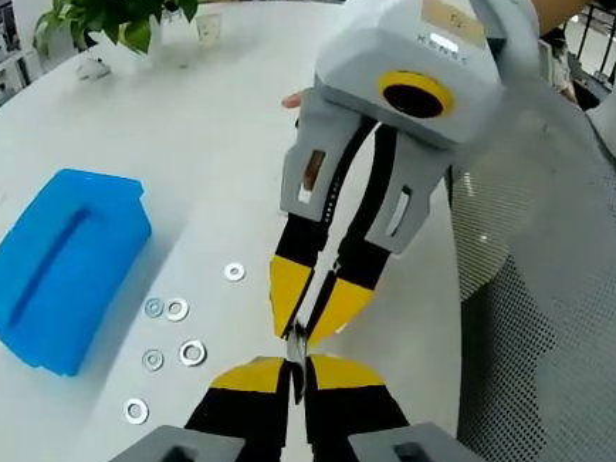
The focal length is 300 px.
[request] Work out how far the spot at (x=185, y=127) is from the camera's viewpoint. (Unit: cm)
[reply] 36.3
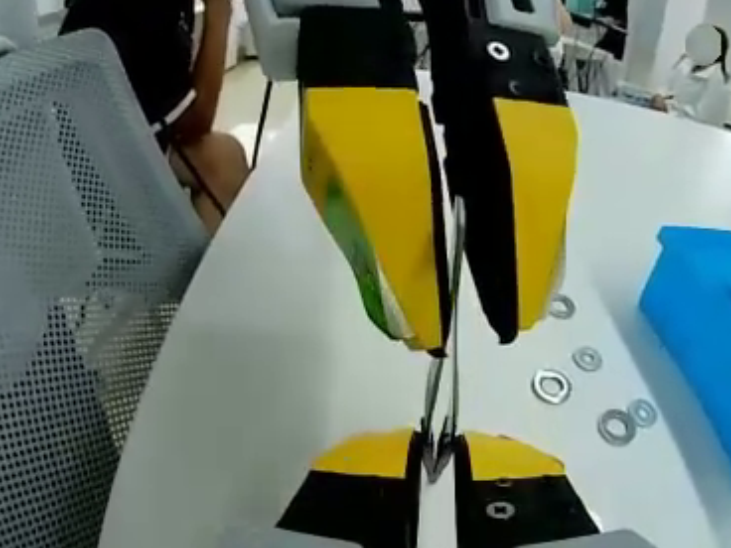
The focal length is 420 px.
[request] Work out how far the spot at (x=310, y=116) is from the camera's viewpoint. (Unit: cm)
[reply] 6.8
